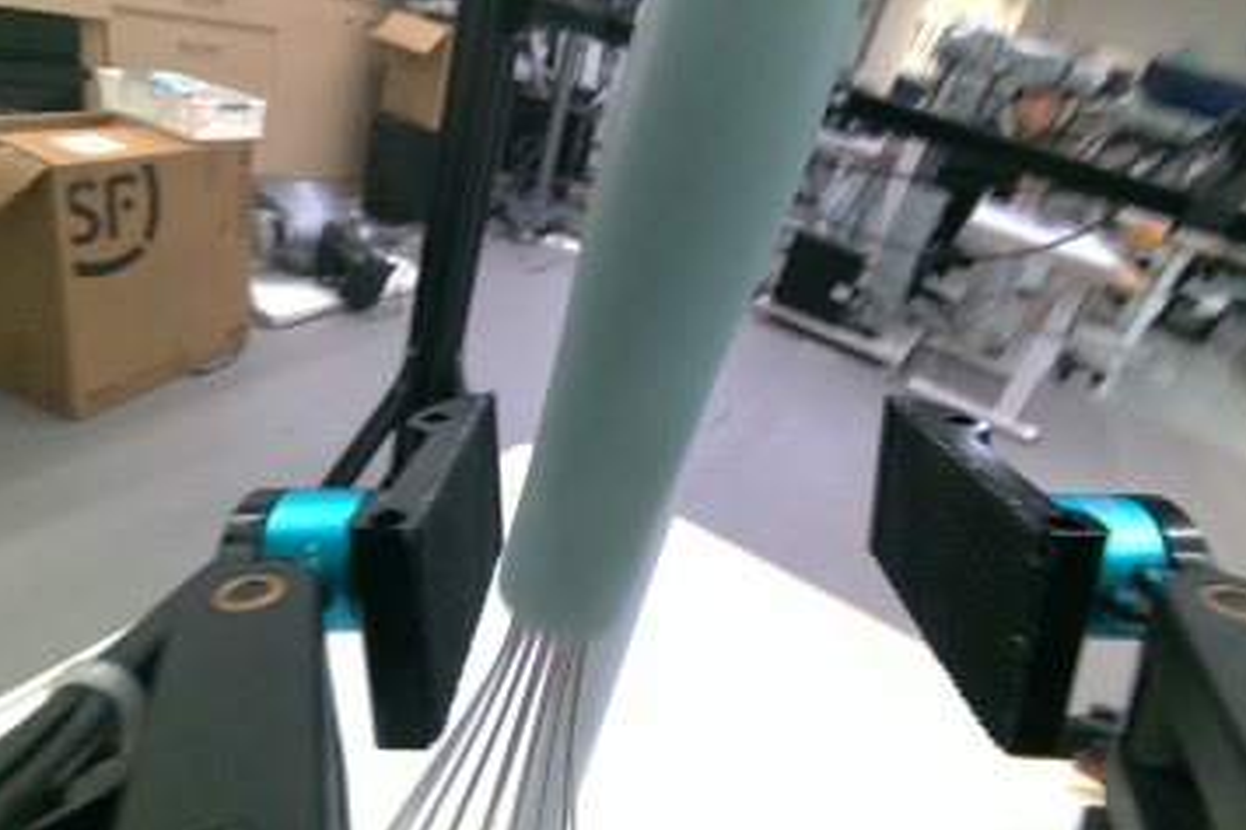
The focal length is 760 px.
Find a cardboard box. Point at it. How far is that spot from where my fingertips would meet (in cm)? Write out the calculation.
Where the fingertips would meet: pixel (681, 467), depth ≈ 11.4 cm
Cardboard box: pixel (85, 243), depth ≈ 142.5 cm
Forward = object depth − fingertip depth = 142.5 − 11.4 = 131.1 cm
Right of the fingertips ≈ -101.3 cm
Down from the fingertips ≈ -33.5 cm
Straight-line distance = √(forward² + right² + down²) = √(131.1² + (-101.3)² + (-33.5)²) = 169.0 cm
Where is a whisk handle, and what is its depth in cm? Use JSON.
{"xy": [670, 313], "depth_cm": 12.0}
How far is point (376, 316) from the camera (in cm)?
235.7
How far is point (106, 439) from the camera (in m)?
1.539
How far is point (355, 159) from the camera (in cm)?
310.9
